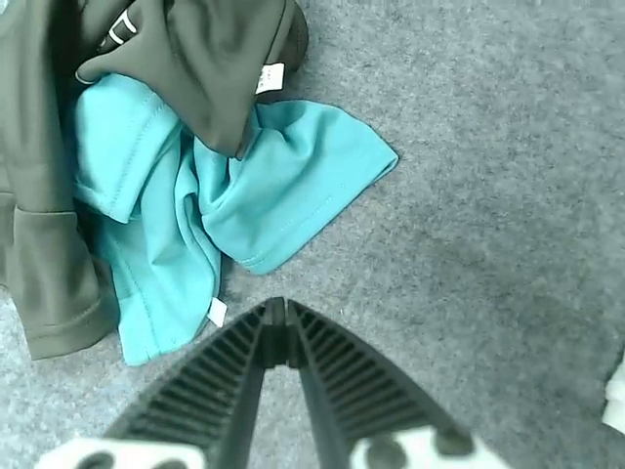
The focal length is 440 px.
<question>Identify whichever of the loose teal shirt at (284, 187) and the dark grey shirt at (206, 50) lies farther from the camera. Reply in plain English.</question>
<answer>Between the loose teal shirt at (284, 187) and the dark grey shirt at (206, 50), the more distant from the lens is the loose teal shirt.</answer>
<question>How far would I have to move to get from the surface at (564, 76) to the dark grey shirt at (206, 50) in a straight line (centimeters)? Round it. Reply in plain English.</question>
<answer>The surface at (564, 76) and the dark grey shirt at (206, 50) are 21cm apart.</answer>
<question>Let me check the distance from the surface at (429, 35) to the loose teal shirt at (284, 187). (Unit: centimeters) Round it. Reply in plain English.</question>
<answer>Going straight from the surface at (429, 35) to the loose teal shirt at (284, 187) covers 13cm.</answer>
